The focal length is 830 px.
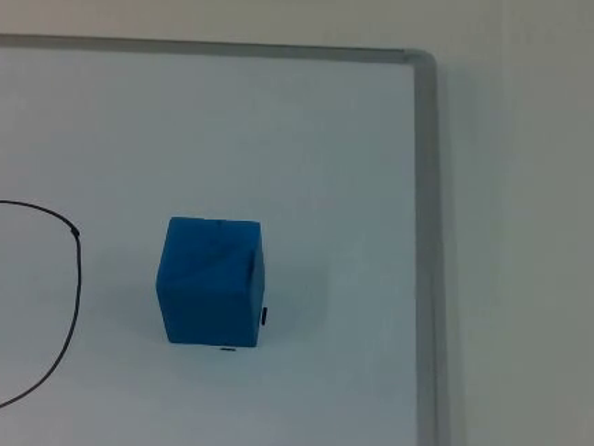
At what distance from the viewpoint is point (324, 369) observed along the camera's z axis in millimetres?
448

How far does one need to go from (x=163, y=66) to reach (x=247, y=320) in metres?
0.271

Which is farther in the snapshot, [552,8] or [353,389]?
[552,8]

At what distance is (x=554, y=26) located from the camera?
674 millimetres

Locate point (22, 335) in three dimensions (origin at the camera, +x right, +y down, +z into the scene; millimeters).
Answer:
(-152, 63, 470)

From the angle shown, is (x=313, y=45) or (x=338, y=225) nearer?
(x=338, y=225)

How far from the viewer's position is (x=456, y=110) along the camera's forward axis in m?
0.604

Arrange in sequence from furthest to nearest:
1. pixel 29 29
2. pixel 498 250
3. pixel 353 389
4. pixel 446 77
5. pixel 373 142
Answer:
pixel 29 29, pixel 446 77, pixel 373 142, pixel 498 250, pixel 353 389

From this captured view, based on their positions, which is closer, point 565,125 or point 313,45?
point 565,125

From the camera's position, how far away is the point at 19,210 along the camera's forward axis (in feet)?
1.771

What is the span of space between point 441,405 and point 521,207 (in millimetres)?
163

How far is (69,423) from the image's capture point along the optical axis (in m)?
0.430

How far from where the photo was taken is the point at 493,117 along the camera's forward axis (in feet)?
1.961

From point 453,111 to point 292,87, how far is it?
118mm

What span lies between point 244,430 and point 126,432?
0.060 metres

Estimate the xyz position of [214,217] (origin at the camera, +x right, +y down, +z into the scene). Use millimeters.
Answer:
(-52, -3, 532)

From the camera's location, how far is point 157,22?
0.686m

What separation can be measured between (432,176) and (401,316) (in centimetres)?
12.1

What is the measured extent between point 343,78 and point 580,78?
176mm

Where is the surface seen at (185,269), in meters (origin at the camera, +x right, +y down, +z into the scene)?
(-0.057, 0.024, 0.433)

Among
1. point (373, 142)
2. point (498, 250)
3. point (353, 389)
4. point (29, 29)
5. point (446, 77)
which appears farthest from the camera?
point (29, 29)

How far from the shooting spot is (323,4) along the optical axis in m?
0.703

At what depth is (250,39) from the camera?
66.9 centimetres
